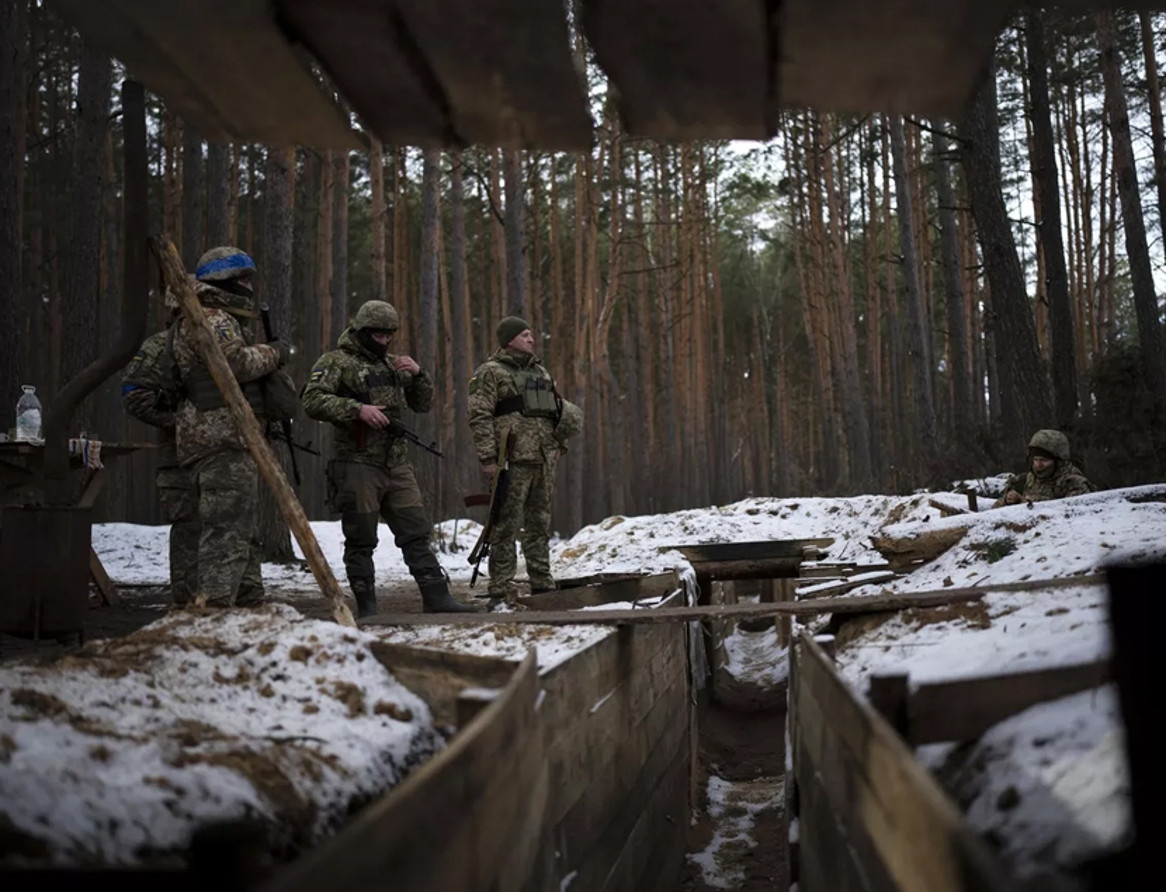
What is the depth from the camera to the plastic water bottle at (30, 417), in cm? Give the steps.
Edges: (29, 385), (28, 442)
True size across the line of sight ≈ 37.3 cm
Size in pixels = √((29 - 28)² + (442 - 385)²) = 57 px
Focal length ≈ 1030 px
Distance from the camera = focal length · true size / size in pixels = 1030 · 37.3 / 57 = 674.0 cm
